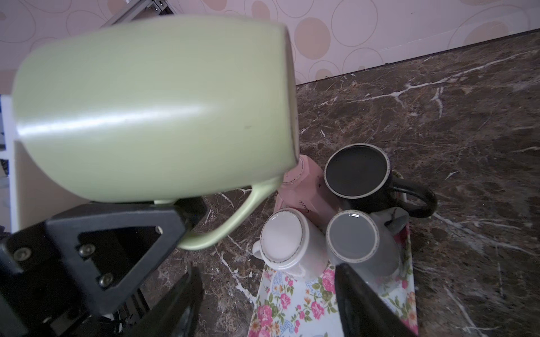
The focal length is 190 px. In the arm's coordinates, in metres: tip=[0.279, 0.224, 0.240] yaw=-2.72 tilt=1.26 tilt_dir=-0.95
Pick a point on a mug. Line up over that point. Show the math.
Mug: pixel (152, 107)
Spot straight below the gripper: (366, 317)
Offset right in the image: about 0.000 m
Offset up in the image: about 0.036 m
Image right, in the arm's axes = (cos(yaw), sin(yaw)) = (cos(-2.72), sin(-2.72)) = (-0.912, -0.409)
Image up, in the arm's axes = (-sin(yaw), cos(yaw)) = (0.409, -0.912)
Move = offset right * image right + offset up * image up = 0.000 * (-0.912, -0.409) + 0.036 * (0.409, -0.912) = (0.015, -0.033) m
Target = tip + move = (0.279, 0.224) + (0.015, -0.033) = (0.294, 0.191) m
Length of the move = sqrt(0.015^2 + (-0.033)^2) = 0.036 m
Lined up already (within 0.02 m)? 0.036 >= 0.02, so no
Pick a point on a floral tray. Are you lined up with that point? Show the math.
Floral tray: pixel (291, 309)
Spot straight below the gripper: (366, 317)
Offset right in the image: about -0.103 m
Offset up in the image: about 0.015 m
Image right, in the arm's axes = (cos(yaw), sin(yaw)) = (cos(-2.72), sin(-2.72)) = (-0.912, -0.409)
Image up, in the arm's axes = (-sin(yaw), cos(yaw)) = (0.409, -0.912)
Move = offset right * image right + offset up * image up = -0.103 * (-0.912, -0.409) + 0.015 * (0.409, -0.912) = (0.100, 0.028) m
Target = tip + move = (0.279, 0.224) + (0.100, 0.028) = (0.379, 0.252) m
Length of the move = sqrt(0.100^2 + 0.028^2) = 0.104 m
Lined up (within 0.02 m)? 0.104 >= 0.02, so no
